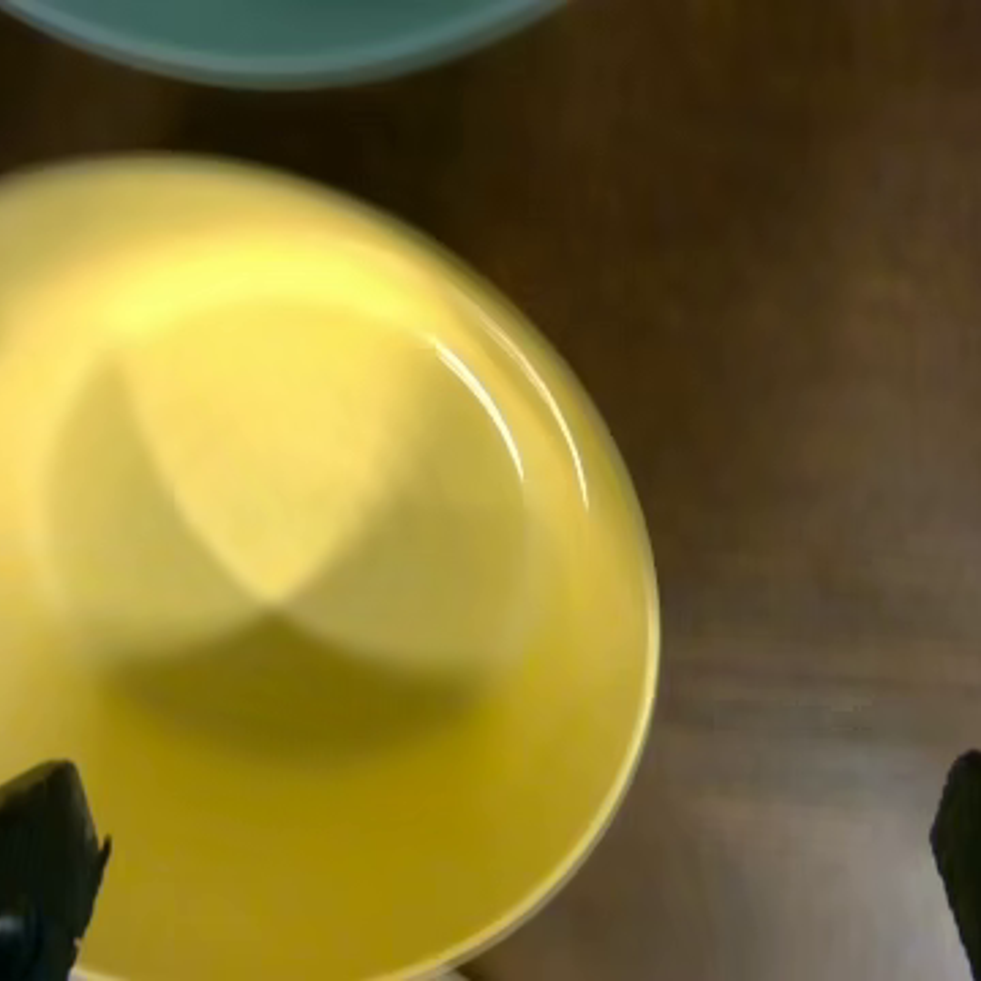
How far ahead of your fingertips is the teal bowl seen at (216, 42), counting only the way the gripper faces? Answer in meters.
Roughly 0.045 meters.
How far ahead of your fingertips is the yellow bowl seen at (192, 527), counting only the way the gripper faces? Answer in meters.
Roughly 0.070 meters.
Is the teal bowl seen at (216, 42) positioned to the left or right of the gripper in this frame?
Left, I think.
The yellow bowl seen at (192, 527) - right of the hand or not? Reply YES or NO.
NO.
